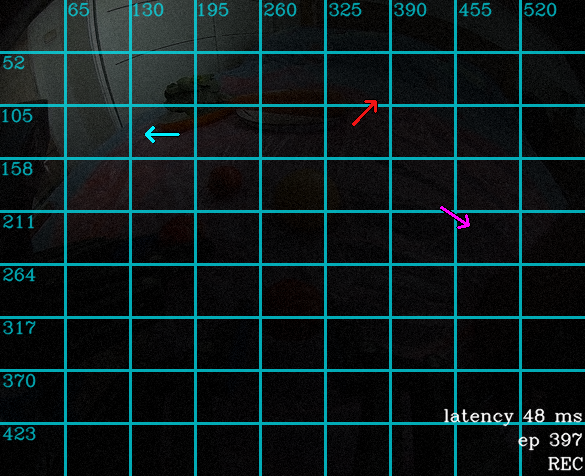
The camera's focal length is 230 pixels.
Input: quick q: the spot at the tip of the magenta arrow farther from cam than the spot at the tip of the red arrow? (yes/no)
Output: no
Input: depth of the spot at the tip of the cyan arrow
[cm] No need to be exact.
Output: roughly 33 cm
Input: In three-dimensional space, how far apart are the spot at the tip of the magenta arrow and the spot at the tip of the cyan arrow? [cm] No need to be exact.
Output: roughly 51 cm
